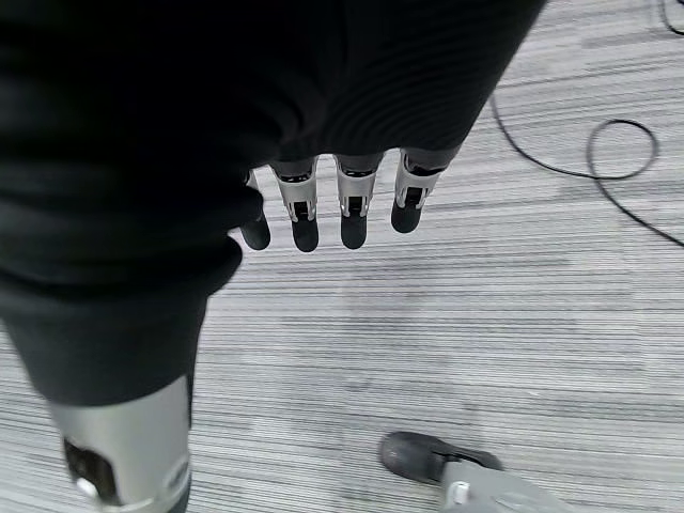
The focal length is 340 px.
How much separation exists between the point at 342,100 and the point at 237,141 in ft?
0.084

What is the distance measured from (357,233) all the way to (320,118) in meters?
0.164

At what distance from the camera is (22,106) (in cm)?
4.1

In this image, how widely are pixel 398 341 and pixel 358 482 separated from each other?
9.27 inches

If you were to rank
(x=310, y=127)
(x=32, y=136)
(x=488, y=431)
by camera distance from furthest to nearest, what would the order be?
(x=488, y=431), (x=310, y=127), (x=32, y=136)

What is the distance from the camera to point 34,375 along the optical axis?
0.188 ft

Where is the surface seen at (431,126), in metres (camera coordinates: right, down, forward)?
(0.026, -0.036, 0.083)

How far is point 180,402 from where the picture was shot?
0.066 metres

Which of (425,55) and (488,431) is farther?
(488,431)

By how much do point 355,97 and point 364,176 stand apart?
77 mm

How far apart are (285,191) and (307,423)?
0.520 m

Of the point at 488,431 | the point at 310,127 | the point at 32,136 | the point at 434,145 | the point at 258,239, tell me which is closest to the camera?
the point at 32,136

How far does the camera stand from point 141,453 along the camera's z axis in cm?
6.6

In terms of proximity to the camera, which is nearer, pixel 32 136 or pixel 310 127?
pixel 32 136

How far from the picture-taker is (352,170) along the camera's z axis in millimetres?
130

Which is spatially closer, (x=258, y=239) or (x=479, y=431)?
(x=258, y=239)

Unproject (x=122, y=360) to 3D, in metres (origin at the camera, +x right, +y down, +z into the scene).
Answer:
(-0.031, 0.013, 0.051)

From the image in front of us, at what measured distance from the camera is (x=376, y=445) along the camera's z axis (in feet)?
1.823

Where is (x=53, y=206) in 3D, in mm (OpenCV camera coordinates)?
(-35, -9, 44)

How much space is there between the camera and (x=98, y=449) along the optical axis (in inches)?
2.45

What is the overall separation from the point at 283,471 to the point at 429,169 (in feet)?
1.945

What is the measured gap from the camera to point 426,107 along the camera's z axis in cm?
7.5

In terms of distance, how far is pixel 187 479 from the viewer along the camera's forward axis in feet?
0.278
